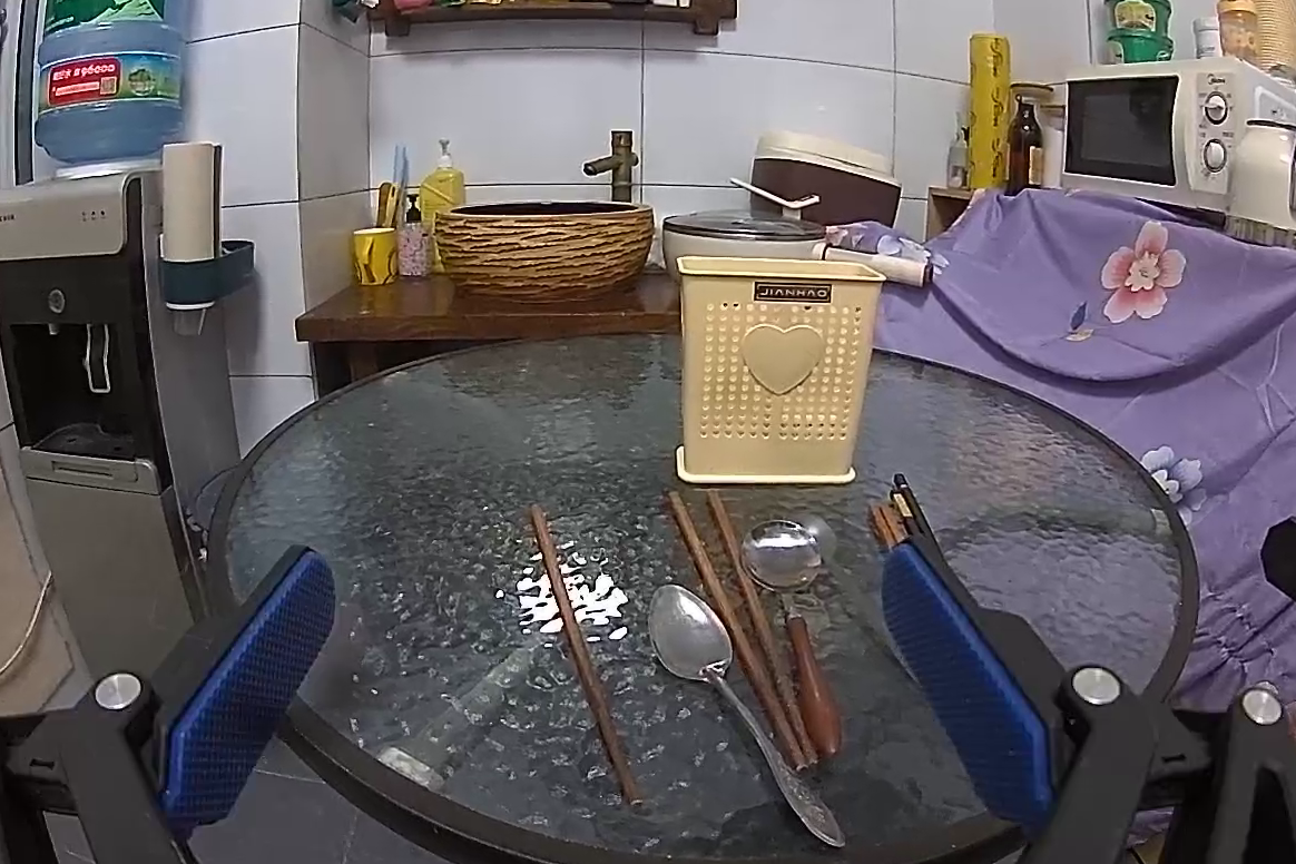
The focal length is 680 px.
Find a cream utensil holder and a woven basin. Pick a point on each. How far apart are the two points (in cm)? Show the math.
Cream utensil holder: pixel (769, 369), depth ≈ 46.9 cm
Woven basin: pixel (543, 246), depth ≈ 105.6 cm
Gap across the image ≈ 27.7 cm
Depth gap = 105.6 − 46.9 = 58.7 cm
Straight-line distance = √(gap across the image² + depth gap²) = √(27.7² + 58.7²) = 64.9 cm
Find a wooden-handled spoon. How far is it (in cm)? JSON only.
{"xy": [794, 602], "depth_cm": 34.7}
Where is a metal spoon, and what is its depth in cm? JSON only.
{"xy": [730, 697], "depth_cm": 27.9}
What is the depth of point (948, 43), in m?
1.414
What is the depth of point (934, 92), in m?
1.447
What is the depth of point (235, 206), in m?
1.029
